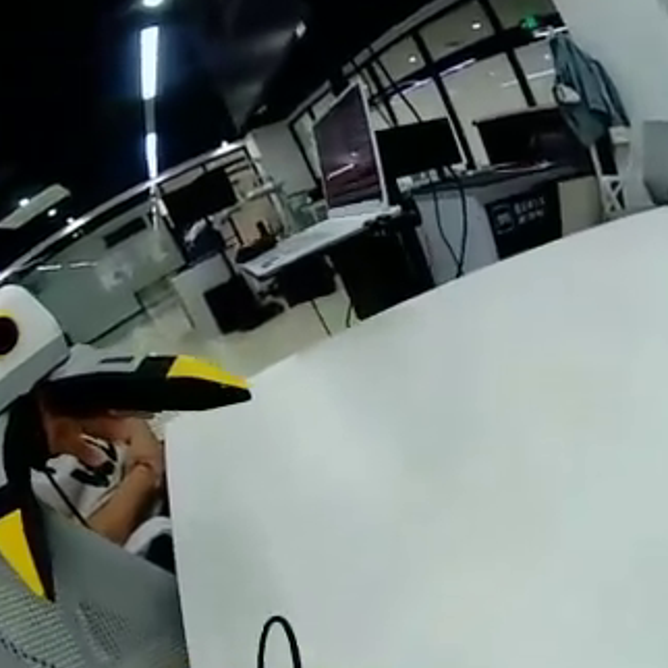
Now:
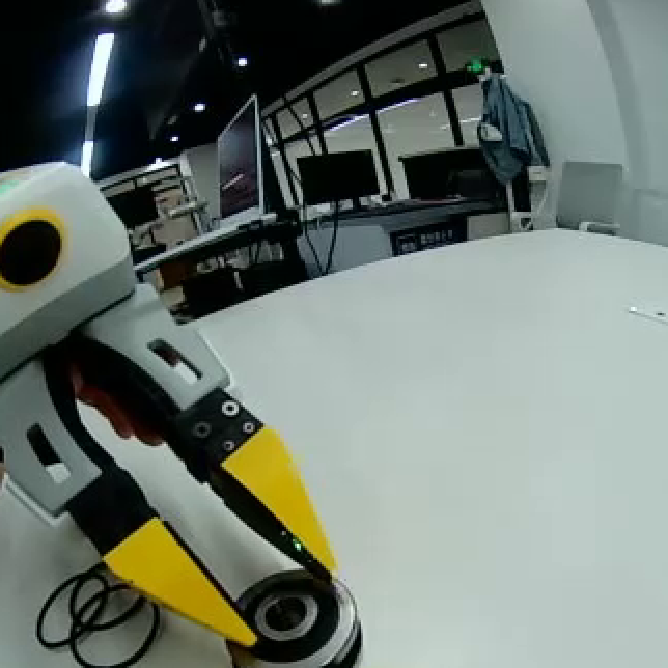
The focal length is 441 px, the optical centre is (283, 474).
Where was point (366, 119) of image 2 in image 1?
[429, 83]
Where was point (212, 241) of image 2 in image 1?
[339, 240]
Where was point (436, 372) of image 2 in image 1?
[648, 434]
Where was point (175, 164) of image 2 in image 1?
[242, 146]
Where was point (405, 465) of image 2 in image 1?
[655, 568]
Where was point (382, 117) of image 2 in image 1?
[446, 79]
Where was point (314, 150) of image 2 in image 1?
[387, 121]
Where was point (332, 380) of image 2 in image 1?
[549, 440]
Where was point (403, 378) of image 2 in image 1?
[621, 443]
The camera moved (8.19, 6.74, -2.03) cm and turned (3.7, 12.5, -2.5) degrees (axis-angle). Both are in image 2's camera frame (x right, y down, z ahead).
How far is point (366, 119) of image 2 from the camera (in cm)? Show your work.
In image 1: (429, 83)
Lens distortion: too large to triangulate
Depth ≈ 317.5 cm
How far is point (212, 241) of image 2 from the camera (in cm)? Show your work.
In image 1: (339, 240)
Lens distortion: too large to triangulate
Depth ≈ 67.1 cm
